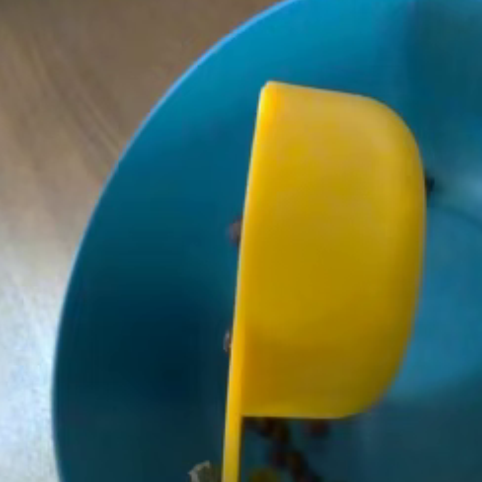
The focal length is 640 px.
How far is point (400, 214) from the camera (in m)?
0.108
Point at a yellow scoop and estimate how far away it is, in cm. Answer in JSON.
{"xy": [334, 192], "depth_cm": 10.7}
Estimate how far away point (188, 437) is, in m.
0.217
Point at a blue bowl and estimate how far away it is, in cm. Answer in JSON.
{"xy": [471, 459], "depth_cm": 17.2}
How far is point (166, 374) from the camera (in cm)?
22.3
